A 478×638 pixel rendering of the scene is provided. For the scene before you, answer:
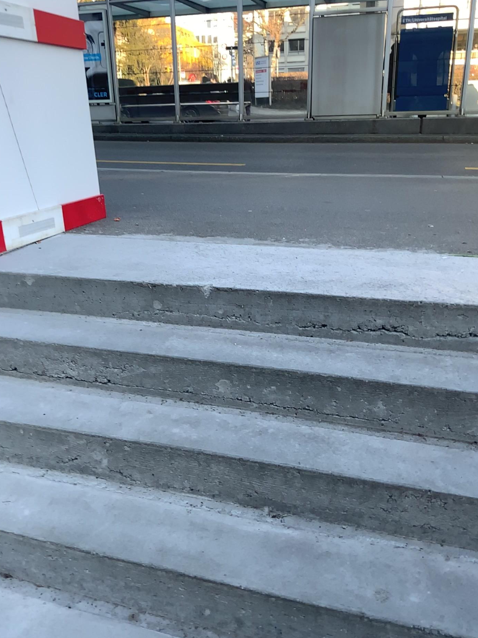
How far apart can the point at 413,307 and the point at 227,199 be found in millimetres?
2138

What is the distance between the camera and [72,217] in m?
3.15

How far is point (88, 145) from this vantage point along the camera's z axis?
3292 millimetres

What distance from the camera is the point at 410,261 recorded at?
2.26 m

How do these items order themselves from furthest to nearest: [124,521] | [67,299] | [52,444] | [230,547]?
1. [67,299]
2. [52,444]
3. [124,521]
4. [230,547]

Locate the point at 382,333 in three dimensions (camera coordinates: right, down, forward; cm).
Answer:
(50, 5, 191)

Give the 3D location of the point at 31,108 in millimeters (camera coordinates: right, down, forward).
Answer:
(-1047, -1059, 2731)

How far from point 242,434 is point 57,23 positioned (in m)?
2.42

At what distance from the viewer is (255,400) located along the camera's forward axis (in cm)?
183

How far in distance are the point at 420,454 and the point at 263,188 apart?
2.97 meters

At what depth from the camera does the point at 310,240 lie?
2701 millimetres

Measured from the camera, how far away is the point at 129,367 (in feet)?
6.42

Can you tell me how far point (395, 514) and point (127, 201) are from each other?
2.85m

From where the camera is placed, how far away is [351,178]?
460 centimetres

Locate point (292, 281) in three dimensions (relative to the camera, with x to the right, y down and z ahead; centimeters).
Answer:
(20, -14, 207)

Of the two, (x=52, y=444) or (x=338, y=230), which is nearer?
(x=52, y=444)

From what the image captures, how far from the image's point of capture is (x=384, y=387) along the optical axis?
1727 millimetres

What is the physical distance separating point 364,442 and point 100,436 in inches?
32.3

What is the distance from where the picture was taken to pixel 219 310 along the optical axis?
6.82ft

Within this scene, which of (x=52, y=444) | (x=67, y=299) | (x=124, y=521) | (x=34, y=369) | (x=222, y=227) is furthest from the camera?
(x=222, y=227)

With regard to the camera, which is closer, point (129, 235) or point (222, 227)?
point (129, 235)

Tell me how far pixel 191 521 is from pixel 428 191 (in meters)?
3.39
